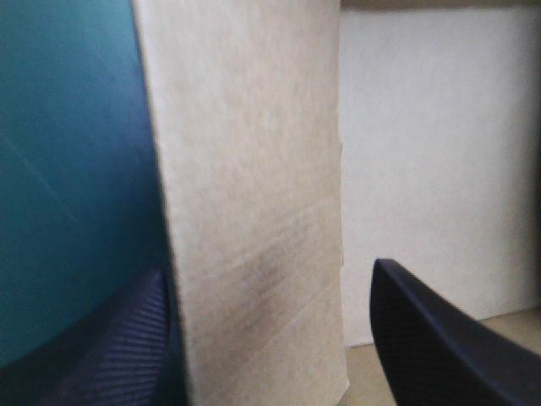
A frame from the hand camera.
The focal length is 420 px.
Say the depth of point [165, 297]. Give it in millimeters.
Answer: 113 mm.
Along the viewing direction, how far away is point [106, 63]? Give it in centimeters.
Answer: 20.2 cm.
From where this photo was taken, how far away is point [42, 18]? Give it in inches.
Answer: 7.6 in.
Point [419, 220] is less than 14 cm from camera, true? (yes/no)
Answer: No.
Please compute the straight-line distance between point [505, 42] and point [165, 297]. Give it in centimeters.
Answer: 24.3 cm.
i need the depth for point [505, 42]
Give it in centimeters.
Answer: 24.8 cm.
